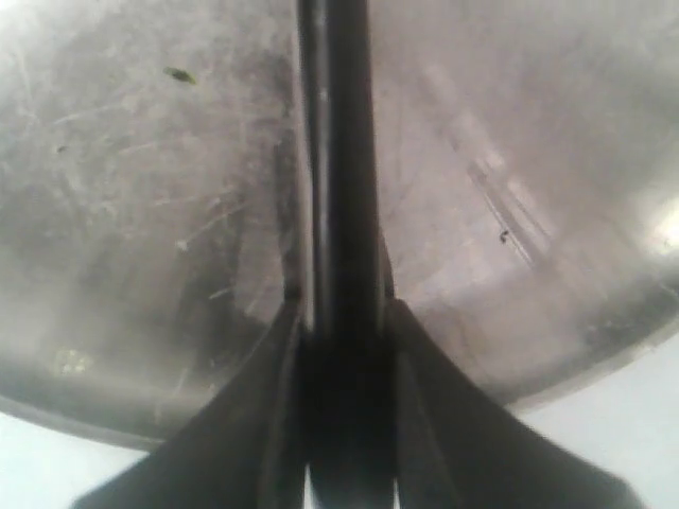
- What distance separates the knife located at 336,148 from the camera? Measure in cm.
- Looks like 10.3 centimetres.
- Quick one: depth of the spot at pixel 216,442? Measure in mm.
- Around 70 millimetres.
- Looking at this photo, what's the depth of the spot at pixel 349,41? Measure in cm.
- 10.3 centimetres.
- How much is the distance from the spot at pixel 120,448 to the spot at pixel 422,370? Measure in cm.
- About 8.2 centimetres.
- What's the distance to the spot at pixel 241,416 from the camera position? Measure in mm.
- Estimated at 76 millimetres.
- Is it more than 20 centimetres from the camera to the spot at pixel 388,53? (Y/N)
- N
